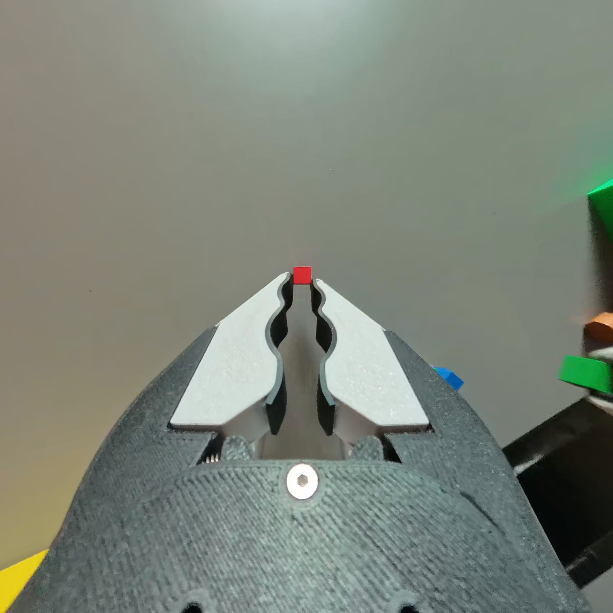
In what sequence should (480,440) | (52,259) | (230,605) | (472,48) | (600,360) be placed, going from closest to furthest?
(230,605), (480,440), (600,360), (52,259), (472,48)

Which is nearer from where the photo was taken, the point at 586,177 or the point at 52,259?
the point at 52,259

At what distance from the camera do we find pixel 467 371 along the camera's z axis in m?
0.183

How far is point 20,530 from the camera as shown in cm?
15.2

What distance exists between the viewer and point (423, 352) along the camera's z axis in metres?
0.179

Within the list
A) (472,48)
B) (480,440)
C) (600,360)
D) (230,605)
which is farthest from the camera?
(472,48)

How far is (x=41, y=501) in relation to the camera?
0.503 ft

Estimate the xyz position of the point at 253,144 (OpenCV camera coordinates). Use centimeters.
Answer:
(-3.4, -10.5, 16.7)

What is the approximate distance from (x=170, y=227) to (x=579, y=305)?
294mm

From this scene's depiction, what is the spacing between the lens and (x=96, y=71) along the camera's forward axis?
0.511ft

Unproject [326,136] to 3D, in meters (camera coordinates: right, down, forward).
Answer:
(0.014, -0.113, 0.171)

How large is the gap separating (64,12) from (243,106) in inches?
4.52

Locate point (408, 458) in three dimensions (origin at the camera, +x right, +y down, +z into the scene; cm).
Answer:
(2.3, 3.4, 5.8)

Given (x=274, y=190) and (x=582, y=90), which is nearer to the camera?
(x=274, y=190)

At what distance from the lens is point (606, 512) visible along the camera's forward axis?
7.61 inches

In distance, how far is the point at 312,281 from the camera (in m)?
0.136

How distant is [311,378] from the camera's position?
0.171m

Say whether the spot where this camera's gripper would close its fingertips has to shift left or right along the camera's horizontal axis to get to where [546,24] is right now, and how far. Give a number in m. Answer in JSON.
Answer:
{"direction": "right", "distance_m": 0.174}

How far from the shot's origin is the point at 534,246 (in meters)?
0.187

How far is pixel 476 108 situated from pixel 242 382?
0.783 feet

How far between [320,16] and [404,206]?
0.447ft

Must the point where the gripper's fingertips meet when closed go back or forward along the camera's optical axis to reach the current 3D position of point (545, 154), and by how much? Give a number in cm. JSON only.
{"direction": "forward", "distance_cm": 3.5}

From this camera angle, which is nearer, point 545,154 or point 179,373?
point 179,373

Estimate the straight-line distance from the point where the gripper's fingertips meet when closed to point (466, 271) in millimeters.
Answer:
118

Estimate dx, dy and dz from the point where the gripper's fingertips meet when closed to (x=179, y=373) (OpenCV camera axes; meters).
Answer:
(-0.038, 0.035, -0.075)

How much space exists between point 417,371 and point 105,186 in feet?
0.651

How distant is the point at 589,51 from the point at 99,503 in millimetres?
365
